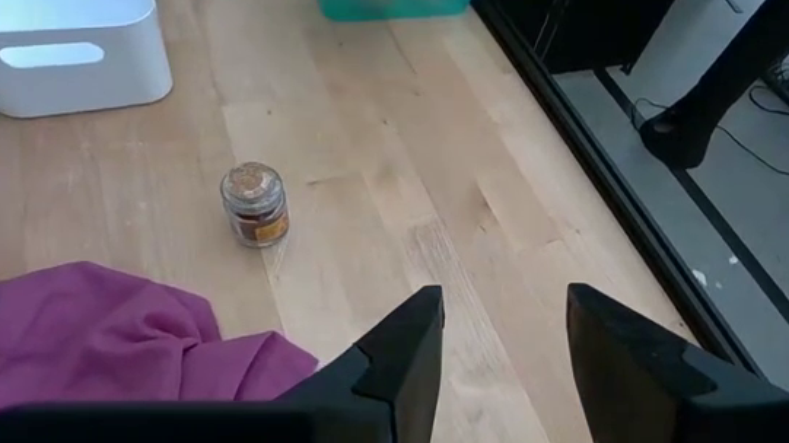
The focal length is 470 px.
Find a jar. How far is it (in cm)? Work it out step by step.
Position in the image: (251, 184)
Edge pixels: (226, 211), (284, 198)
Apparent span = sqrt((284 - 226)^2 + (211 - 198)^2) = 59 px
Physical span: about 3.8 cm
Depth = focal length * physical span / apparent span = 470 * 3.8 / 59 = 30.3 cm
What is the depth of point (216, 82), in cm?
42.3
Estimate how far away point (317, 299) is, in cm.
33.7
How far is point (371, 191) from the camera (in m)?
0.396
